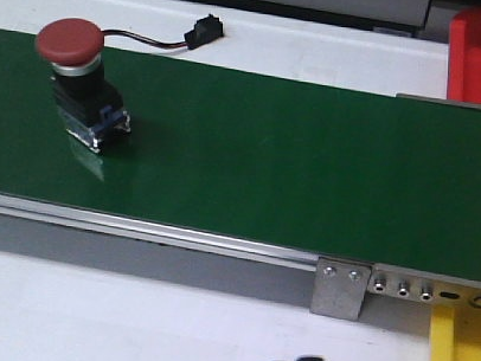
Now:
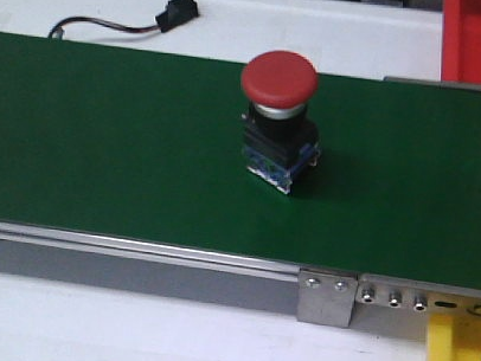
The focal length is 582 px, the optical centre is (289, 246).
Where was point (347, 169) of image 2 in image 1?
[362, 173]
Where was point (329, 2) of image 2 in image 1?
[345, 30]
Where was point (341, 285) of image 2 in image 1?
[355, 274]
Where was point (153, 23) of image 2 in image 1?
[182, 39]
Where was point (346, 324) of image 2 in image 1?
[355, 317]
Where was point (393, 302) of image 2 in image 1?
[402, 291]
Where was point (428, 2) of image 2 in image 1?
[435, 35]
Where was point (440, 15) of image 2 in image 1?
[446, 46]
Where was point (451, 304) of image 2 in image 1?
[455, 295]
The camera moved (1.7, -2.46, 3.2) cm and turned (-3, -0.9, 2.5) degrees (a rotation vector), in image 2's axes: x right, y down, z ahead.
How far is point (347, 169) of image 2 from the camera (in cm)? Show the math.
In image 1: (362, 173)
Lens distortion: small
Corrected for the turn = (362, 173) rotated by (3, 0.9, -2.5) degrees = (368, 138)
Shift in y = 138 − 169 = -31 px
Pixels from centre = 138 − 246 = -108 px
Depth = (focal length × move down − pixels from centre × move ahead) / shift = (582 × (-2.46) − (-108) × 3.2) / (-31) = (-1431.72 − (-345.6)) / (-31) = -1086.12 / (-31) = 35.0 cm
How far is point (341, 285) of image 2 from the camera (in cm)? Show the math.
In image 1: (355, 274)
Lens distortion: small
Corrected for the turn = (355, 274) rotated by (3, 0.9, -2.5) degrees = (365, 240)
Shift in y = 240 − 285 = -45 px
Pixels from centre = 240 − 246 = -6 px
Depth = (focal length × move down − pixels from centre × move ahead) / shift = (582 × (-2.46) − (-6) × 3.2) / (-45) = (-1431.72 − (-19.2)) / (-45) = -1412.52 / (-45) = 31.4 cm
